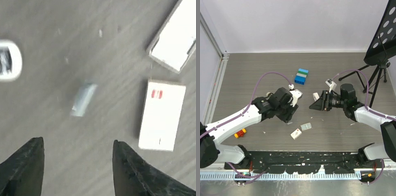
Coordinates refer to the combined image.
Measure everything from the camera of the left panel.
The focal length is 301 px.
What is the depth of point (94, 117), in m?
0.258
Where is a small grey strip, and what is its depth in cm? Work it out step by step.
Position in the image: (84, 98)
Edges: (74, 116), (90, 83)
Size in the image = sqrt((90 - 74)**2 + (116 - 83)**2) = 37 px
Real size ~ 3.1 cm
Depth = focal length * real size / size in the image = 301 * 3.1 / 37 = 25.2 cm
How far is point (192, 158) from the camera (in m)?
0.273
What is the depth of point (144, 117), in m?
0.242
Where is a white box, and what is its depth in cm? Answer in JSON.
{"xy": [163, 115], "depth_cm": 24.2}
